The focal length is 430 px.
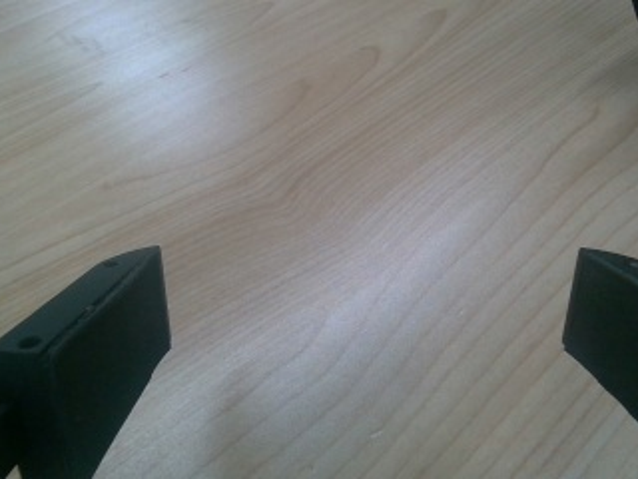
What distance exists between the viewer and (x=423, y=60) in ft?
0.676

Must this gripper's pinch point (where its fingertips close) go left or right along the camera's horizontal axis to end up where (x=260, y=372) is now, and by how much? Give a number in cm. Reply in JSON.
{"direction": "left", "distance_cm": 3.0}

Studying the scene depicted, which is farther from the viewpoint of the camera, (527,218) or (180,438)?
(527,218)

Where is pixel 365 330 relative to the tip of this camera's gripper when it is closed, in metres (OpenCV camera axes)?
(0.003, 0.021, 0.025)

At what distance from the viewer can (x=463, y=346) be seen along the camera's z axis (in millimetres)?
135

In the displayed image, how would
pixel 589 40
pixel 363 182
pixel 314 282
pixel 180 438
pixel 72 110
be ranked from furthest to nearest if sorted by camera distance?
1. pixel 589 40
2. pixel 72 110
3. pixel 363 182
4. pixel 314 282
5. pixel 180 438

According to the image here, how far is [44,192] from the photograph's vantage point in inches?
6.61

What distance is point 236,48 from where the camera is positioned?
0.694ft

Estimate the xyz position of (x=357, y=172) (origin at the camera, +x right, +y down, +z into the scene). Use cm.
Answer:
(1.5, -2.6, 17.1)

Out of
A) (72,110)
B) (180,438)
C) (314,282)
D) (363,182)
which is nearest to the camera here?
(180,438)

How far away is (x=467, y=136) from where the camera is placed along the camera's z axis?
181mm

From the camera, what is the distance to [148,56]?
0.686 feet

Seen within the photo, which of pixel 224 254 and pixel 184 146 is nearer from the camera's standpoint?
pixel 224 254

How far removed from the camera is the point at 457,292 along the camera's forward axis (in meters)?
0.145

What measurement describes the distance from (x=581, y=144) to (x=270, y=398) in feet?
0.523

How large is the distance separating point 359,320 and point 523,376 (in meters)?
0.052

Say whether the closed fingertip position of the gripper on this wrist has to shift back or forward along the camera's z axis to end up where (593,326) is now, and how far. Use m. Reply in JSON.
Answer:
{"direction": "back", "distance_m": 0.038}

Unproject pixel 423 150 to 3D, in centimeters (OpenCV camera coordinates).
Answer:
(4.3, -3.6, 17.7)

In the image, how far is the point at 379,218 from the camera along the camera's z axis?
16.0 centimetres

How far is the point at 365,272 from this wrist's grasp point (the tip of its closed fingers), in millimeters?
36

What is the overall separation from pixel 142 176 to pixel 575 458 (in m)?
0.173

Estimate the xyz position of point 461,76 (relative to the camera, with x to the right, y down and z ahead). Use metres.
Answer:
(0.066, -0.076, 0.200)

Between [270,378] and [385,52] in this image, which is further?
[385,52]

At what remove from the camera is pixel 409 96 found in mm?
193

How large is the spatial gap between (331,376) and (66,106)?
16.4 cm

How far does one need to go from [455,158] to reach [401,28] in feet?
0.287

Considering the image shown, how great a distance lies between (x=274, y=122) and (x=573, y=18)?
6.69 inches
